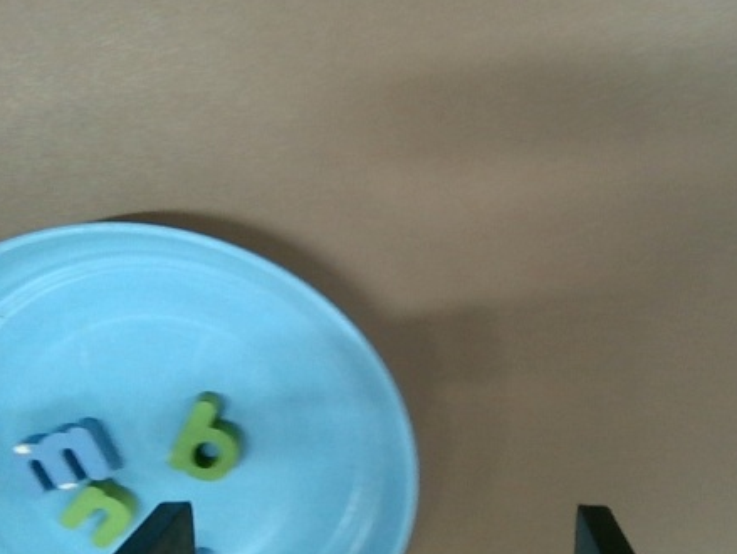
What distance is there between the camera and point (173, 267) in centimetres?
24.2

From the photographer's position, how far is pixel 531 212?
243mm

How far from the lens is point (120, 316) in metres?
0.250

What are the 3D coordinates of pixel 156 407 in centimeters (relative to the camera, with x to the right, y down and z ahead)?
(-8.2, 5.1, 26.1)

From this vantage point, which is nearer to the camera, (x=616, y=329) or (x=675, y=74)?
(x=675, y=74)

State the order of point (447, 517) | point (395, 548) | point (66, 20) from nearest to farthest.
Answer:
point (66, 20) → point (395, 548) → point (447, 517)

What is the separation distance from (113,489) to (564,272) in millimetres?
199

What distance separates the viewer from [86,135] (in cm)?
23.6

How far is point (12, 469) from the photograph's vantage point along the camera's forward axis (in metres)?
0.267

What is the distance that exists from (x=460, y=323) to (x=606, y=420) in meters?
0.078

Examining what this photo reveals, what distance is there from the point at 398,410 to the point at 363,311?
42 millimetres

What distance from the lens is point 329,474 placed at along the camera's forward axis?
10.51 inches

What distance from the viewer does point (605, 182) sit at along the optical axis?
0.240 m

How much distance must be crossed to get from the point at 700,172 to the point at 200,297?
0.195 m

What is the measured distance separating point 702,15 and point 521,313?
126 millimetres

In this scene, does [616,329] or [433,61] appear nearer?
[433,61]

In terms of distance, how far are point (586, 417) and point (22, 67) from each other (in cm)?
24.8

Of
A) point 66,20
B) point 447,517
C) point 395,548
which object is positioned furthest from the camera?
point 447,517

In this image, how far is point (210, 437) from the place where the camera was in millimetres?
254

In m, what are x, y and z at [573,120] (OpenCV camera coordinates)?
(0.075, -0.057, 0.234)

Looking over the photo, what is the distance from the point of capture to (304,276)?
0.250 m

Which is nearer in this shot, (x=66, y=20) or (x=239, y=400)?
(x=66, y=20)

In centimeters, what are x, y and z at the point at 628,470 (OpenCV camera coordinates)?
(11.4, 8.5, 27.3)
